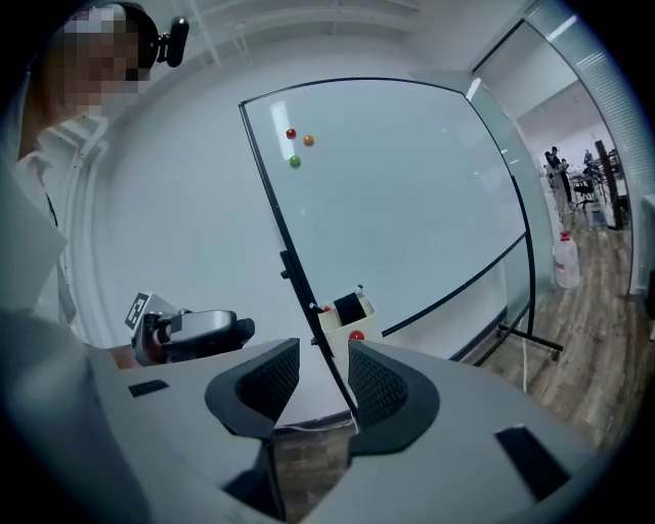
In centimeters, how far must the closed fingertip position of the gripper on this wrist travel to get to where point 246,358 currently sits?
5.2

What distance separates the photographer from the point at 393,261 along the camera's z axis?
404mm

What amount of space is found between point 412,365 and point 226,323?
0.16 m

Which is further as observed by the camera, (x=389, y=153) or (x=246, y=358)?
(x=389, y=153)

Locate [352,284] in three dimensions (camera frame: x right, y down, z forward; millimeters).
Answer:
(70, 58, 397)

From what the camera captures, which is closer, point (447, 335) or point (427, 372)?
point (427, 372)

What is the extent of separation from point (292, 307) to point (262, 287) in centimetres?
9.6

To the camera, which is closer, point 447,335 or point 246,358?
point 246,358

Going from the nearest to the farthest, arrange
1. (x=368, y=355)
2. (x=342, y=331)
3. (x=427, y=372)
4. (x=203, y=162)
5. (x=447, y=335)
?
1. (x=427, y=372)
2. (x=368, y=355)
3. (x=342, y=331)
4. (x=203, y=162)
5. (x=447, y=335)

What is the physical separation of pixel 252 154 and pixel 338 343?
545 millimetres

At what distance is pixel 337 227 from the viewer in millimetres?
393

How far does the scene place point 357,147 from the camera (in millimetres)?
390

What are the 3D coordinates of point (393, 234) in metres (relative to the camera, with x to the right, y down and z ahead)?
(0.186, -0.074, 0.402)

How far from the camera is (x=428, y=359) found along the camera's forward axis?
0.06 metres

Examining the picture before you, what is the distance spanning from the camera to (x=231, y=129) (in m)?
0.36

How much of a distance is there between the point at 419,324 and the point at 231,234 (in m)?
1.01

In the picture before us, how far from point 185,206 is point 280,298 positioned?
418 millimetres

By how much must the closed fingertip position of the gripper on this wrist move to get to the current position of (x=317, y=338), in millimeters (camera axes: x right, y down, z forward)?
(-15, 152, 282)

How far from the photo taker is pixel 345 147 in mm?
388

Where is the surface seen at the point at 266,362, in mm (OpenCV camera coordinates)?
(-32, 55, 72)

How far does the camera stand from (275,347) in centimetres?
9.3

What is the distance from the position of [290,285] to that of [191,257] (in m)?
0.32

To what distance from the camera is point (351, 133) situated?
38.8 centimetres

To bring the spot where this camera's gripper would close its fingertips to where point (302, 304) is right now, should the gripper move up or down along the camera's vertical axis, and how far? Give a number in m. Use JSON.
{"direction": "down", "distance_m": 0.055}

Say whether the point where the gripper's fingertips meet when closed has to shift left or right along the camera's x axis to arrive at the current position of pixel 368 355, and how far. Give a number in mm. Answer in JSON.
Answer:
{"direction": "right", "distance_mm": 31}

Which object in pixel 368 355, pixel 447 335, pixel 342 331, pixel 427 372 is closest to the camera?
pixel 427 372

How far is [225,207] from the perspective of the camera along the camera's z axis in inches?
14.86
